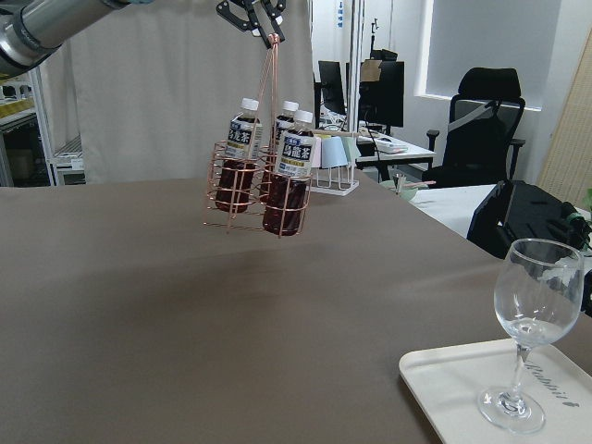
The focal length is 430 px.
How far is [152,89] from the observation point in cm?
185.4

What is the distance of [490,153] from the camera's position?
3.132m

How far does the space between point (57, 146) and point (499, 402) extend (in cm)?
213.1

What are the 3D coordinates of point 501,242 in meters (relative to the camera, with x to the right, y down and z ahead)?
(0.425, 0.046, 0.888)

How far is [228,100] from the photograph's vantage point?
1955 mm

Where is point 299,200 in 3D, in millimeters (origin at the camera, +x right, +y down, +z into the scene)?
(4, -34, 719)

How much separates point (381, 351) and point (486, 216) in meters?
0.554

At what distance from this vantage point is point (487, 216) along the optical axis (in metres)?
0.992

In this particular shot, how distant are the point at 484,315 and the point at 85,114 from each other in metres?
1.764

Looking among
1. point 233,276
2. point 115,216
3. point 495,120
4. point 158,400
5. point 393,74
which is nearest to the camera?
point 158,400

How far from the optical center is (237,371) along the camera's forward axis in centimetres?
54.7

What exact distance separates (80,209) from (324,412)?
93.2 cm

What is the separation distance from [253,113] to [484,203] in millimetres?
620

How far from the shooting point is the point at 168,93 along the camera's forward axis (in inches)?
73.88

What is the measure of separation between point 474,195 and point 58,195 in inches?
55.16

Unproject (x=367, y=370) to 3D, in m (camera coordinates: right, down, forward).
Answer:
(0.090, 0.192, 0.548)

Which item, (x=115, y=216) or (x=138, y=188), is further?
(x=138, y=188)

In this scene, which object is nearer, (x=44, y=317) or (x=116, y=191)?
(x=44, y=317)

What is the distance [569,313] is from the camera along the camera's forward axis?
399 millimetres

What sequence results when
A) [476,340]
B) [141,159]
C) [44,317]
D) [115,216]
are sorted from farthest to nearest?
[141,159]
[115,216]
[44,317]
[476,340]

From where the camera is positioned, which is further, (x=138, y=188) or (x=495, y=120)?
(x=495, y=120)

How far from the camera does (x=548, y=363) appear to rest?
0.557m

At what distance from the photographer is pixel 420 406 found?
1.610 ft
